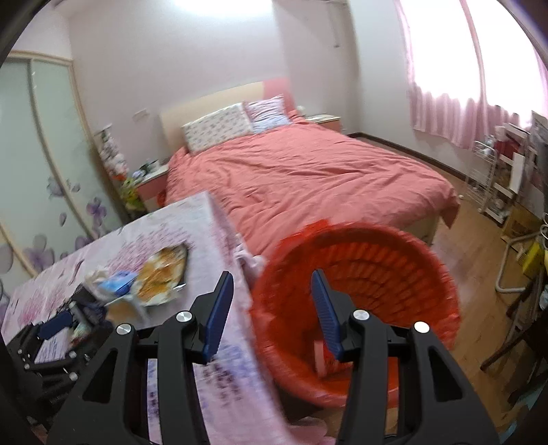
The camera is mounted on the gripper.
which is deeper the spot at <142, 188> or the spot at <350, 98>
The spot at <350, 98>
Of the spot at <170, 152> and the spot at <234, 204>, which lies nearer to the camera?
The spot at <234, 204>
Farther one, the spot at <419, 192> or the spot at <318, 98>?
The spot at <318, 98>
Is the spot at <315, 139> nearer than 3.4 m to the camera or not? True or false?
True
What's the as-the-crow-flies distance from the spot at <315, 139> to the spot at <234, 204>?
0.97 m
Distance, the spot at <419, 192> to the spot at <318, 98>?
2.15 m
